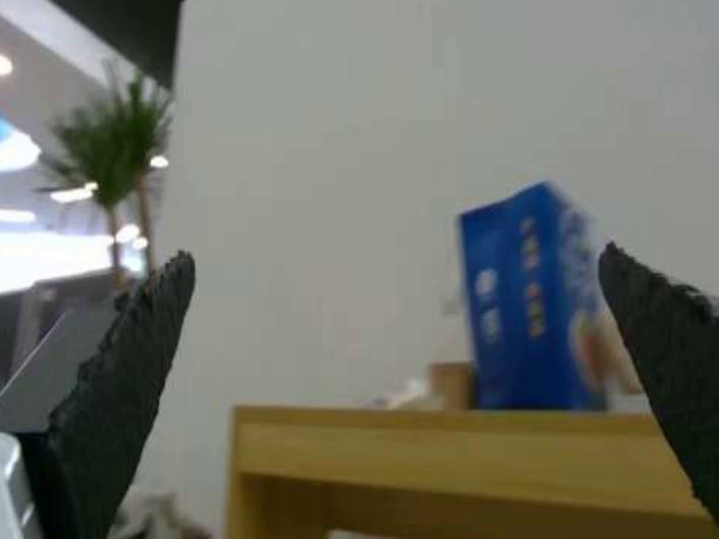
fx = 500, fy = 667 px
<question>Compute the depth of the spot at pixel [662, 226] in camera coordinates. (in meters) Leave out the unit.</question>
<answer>1.16</answer>
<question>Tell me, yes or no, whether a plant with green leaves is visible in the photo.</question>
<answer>Yes, it is.</answer>
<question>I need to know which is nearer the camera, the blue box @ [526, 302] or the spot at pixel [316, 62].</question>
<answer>blue box @ [526, 302]</answer>
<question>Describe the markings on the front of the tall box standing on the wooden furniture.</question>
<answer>It has blurry, light-coloured characters running down it on a blue background.</answer>
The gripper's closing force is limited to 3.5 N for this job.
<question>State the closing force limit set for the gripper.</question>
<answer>The closing force limit is 3.5 N.</answer>
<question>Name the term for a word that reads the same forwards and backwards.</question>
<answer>A palindrome</answer>
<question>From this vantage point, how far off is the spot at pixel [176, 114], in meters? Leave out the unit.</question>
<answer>2.09</answer>
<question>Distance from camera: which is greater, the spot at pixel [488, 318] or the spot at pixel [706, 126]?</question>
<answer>spot at pixel [706, 126]</answer>
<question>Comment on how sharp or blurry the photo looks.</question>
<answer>The photo is blurry overall, so fine details and writing can't be made out clearly.</answer>
